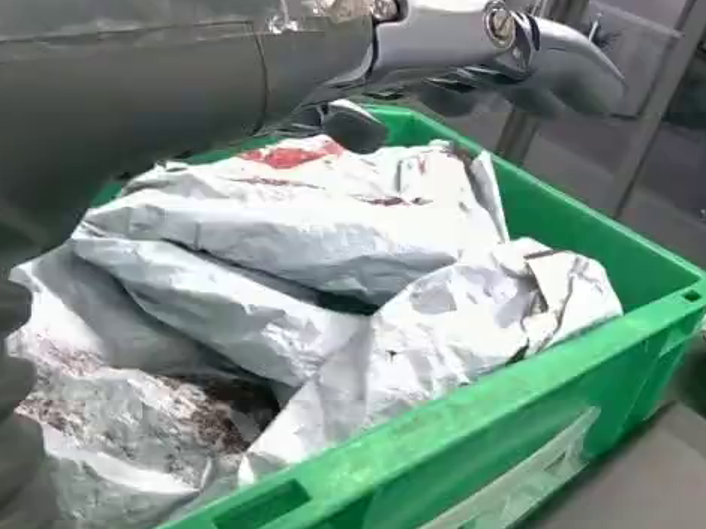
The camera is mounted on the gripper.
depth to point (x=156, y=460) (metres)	0.23
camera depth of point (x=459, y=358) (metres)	0.21
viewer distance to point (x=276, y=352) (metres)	0.25
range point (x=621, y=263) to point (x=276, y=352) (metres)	0.22
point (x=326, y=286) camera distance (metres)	0.28
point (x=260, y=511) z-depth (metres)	0.14
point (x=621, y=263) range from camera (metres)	0.36
